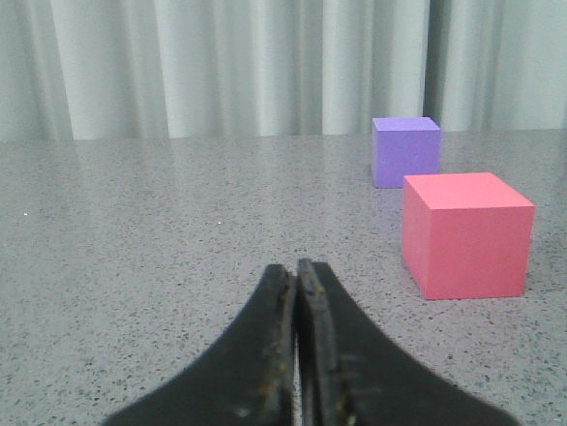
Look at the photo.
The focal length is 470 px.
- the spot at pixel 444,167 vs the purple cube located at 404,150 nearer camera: The purple cube located at 404,150
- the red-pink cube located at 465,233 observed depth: 10.8 in
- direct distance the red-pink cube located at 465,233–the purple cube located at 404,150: 7.9 in
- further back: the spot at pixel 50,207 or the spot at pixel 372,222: The spot at pixel 50,207
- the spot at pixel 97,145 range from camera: 26.8 in
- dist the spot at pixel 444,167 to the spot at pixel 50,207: 16.2 in
